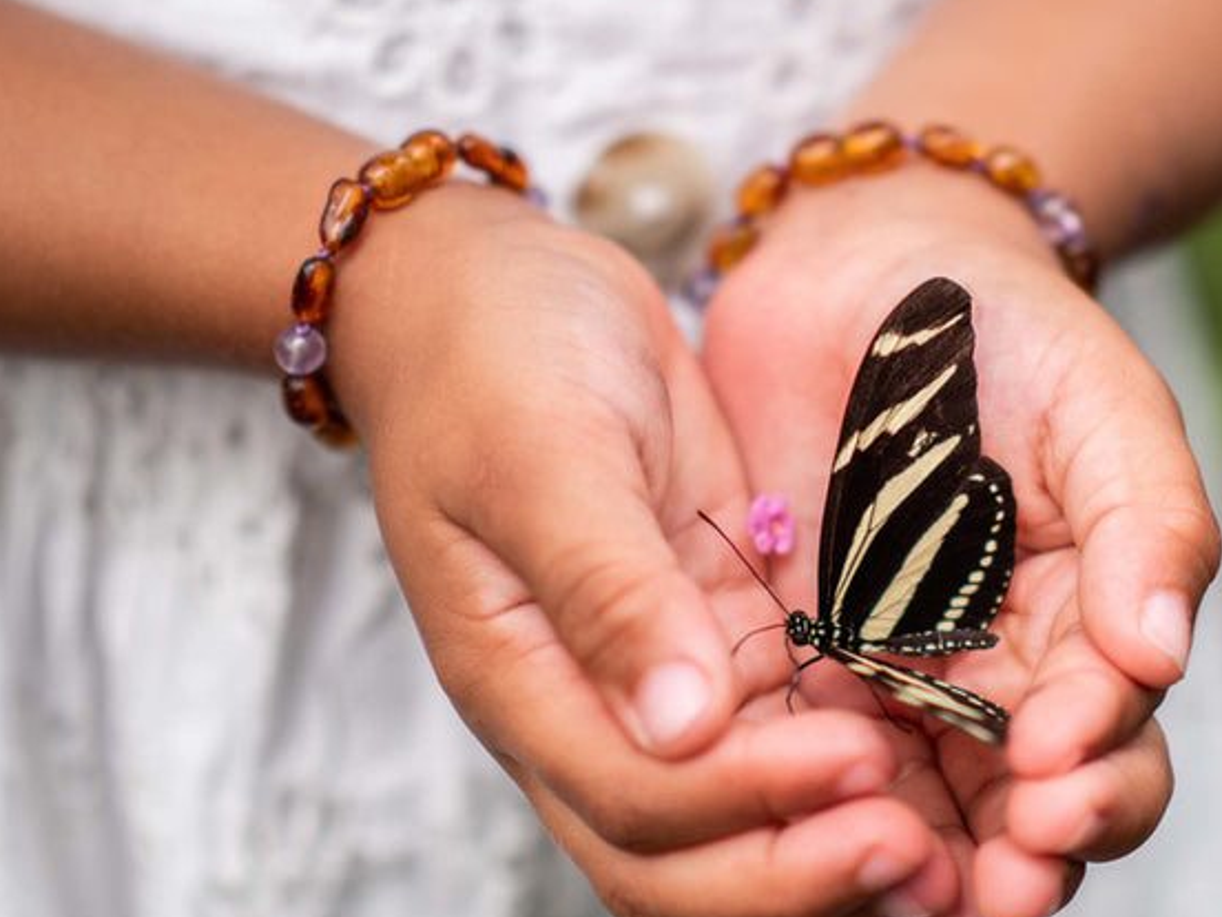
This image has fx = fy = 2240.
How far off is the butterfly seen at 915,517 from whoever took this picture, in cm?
25.2 centimetres or so.
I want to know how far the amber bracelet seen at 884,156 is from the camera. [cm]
I'd estimate 28.9 centimetres.
